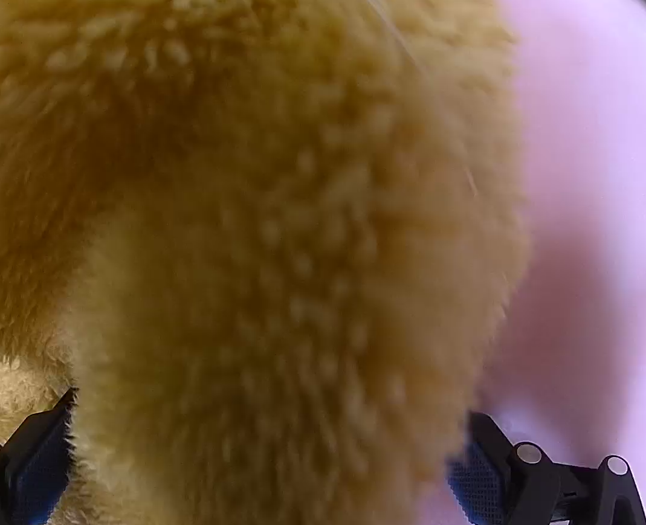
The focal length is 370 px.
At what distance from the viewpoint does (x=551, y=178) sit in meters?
0.062

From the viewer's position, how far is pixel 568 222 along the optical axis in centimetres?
6.0

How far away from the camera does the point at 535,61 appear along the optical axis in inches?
2.47

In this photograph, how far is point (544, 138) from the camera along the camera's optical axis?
6.3cm

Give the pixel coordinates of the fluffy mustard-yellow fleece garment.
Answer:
(200, 194)

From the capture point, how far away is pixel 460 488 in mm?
74

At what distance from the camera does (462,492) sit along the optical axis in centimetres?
7.3

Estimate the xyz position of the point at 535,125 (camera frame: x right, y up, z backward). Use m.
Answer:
(0.044, 0.027, -0.063)

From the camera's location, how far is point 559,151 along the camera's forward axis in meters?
0.061

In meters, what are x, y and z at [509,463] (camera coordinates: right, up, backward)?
(0.042, -0.041, -0.064)

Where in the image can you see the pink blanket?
(623,194)

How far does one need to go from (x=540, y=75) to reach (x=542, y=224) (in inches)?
1.26

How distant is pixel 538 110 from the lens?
0.063 m
